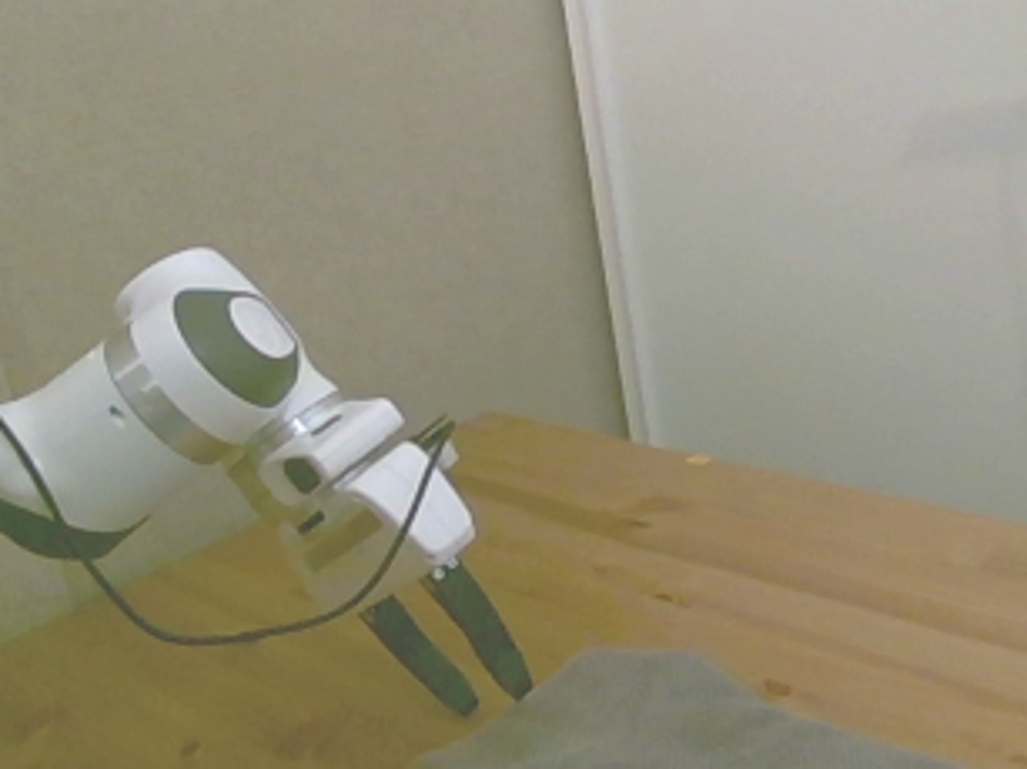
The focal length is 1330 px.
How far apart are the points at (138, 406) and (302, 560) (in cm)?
22.1
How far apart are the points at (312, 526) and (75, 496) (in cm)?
15.1
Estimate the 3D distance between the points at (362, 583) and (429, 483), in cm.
11.5
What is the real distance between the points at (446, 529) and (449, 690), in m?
0.168
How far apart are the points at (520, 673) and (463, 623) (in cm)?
5.1
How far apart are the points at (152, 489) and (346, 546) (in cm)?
14.2
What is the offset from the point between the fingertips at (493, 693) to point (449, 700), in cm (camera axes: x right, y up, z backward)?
-3.3, -1.2, -2.4
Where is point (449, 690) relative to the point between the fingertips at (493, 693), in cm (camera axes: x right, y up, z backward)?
-3.3, -0.6, -2.7
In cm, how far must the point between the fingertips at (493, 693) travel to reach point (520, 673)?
4.8
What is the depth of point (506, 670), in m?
0.822
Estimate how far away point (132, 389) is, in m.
0.724
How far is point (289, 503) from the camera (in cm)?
81.4
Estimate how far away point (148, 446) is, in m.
0.729
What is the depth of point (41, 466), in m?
0.722
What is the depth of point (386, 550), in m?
0.811
